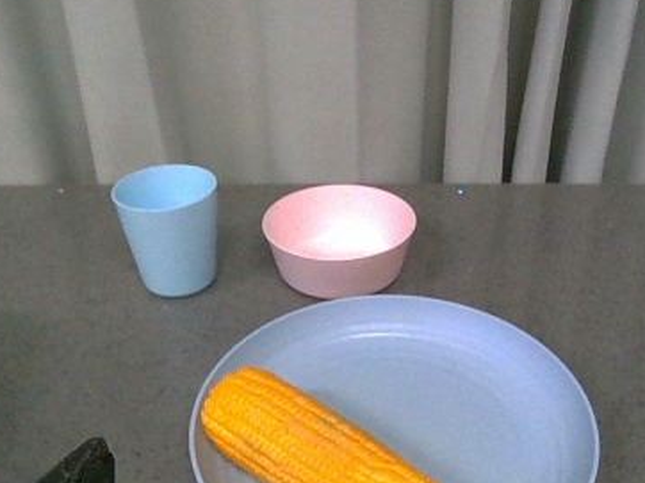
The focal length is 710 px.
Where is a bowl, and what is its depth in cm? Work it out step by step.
Position in the image: (339, 237)
Opposite edges: (271, 247), (411, 233)
Size in pixels = sqrt((411 - 271)^2 + (247 - 233)^2) = 141 px
True size: about 11.1 cm
Distance = focal length * true size / size in pixels = 710 * 11.1 / 141 = 55.9 cm
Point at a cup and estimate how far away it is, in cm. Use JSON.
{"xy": [170, 220], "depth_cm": 51.0}
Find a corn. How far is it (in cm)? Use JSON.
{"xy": [268, 428], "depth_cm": 37.5}
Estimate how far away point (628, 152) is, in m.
0.72
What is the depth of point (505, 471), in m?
0.40
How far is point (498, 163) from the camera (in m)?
0.72
